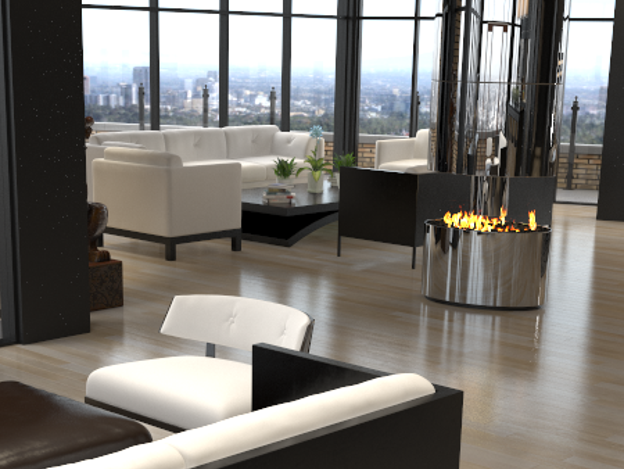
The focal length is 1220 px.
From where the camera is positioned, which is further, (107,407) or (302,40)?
(302,40)

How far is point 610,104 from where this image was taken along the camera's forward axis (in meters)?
12.8

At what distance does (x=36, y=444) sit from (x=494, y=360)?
3644 millimetres

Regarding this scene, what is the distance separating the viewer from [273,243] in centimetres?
1088

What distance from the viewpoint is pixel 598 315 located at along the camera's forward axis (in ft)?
26.9

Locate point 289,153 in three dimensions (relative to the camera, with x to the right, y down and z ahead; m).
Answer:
(-0.25, -0.86, 13.50)

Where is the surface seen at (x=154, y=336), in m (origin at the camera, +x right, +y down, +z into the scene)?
(-0.95, 0.61, 7.31)

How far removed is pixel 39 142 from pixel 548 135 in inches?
129

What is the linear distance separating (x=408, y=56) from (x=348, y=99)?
86cm

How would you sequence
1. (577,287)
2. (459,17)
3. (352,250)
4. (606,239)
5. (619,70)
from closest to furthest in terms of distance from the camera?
1. (459,17)
2. (577,287)
3. (352,250)
4. (606,239)
5. (619,70)

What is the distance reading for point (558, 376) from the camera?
21.6ft

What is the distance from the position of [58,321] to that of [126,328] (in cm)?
48

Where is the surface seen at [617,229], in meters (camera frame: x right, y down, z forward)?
(3.03, -0.03, 12.32)

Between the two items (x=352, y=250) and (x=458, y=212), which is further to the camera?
(x=352, y=250)

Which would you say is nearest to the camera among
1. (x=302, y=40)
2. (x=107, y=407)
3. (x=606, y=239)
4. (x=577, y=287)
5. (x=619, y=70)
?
(x=107, y=407)

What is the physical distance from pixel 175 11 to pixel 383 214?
4110 mm

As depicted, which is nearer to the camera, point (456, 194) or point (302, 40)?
point (456, 194)

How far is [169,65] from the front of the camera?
12998 mm

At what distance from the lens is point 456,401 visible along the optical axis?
3.47 metres

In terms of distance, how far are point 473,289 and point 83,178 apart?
2.74 meters

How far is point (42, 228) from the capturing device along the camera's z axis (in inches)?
277

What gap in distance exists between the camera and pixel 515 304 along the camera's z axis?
27.1 ft

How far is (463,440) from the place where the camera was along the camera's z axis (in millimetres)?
5442
